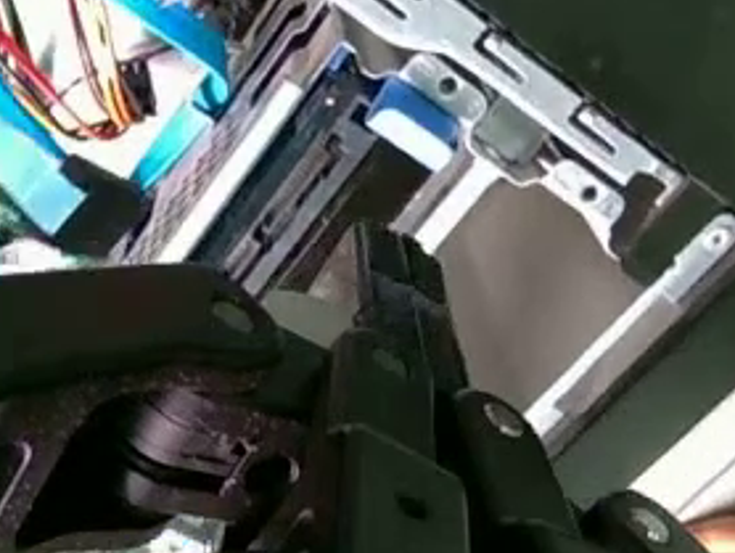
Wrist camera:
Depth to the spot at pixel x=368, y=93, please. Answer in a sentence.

In this image, the depth of the spot at pixel x=368, y=93 is roughly 20.1 centimeters.

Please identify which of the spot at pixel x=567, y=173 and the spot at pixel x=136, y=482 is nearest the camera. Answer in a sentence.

In the comparison between the spot at pixel x=567, y=173 and the spot at pixel x=136, y=482, the closer to the camera is the spot at pixel x=136, y=482.

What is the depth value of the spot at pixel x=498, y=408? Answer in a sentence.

The distance from the camera to the spot at pixel x=498, y=408 is 13.2 centimeters.

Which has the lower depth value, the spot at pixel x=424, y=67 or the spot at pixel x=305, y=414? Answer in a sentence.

Between the spot at pixel x=305, y=414 and the spot at pixel x=424, y=67, the nearer to the camera turns out to be the spot at pixel x=305, y=414.

